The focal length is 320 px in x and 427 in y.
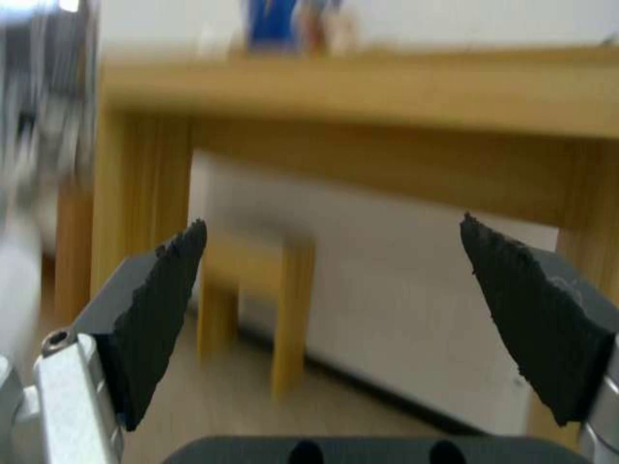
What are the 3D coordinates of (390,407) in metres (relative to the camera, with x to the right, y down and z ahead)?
(0.266, 0.434, 1.039)

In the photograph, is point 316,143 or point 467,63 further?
point 316,143

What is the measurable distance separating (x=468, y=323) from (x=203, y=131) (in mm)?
1174

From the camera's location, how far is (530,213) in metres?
0.834

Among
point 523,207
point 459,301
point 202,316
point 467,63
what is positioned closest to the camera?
point 467,63

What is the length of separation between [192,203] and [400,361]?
3.647ft

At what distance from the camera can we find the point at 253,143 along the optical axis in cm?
124.5

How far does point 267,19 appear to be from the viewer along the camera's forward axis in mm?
903

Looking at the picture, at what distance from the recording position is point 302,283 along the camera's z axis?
1.209 meters

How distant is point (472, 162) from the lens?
0.886 meters

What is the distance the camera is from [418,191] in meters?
0.963

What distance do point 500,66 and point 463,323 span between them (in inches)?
26.67

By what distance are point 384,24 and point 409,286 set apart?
687 mm

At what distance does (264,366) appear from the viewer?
109.4 centimetres

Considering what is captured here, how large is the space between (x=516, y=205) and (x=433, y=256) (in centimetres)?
27.0

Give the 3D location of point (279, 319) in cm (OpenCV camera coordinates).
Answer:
(-10.4, 22.1, 107.0)

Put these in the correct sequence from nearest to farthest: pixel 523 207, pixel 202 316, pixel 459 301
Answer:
pixel 523 207, pixel 459 301, pixel 202 316

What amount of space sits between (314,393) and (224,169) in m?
0.853

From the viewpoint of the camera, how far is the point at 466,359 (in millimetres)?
1003

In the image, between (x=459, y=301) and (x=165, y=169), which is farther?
(x=165, y=169)

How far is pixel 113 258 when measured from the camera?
1.132 meters

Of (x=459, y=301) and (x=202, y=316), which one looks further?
(x=202, y=316)

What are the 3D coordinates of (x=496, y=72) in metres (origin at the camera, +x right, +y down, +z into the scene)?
(0.304, -0.196, 0.508)
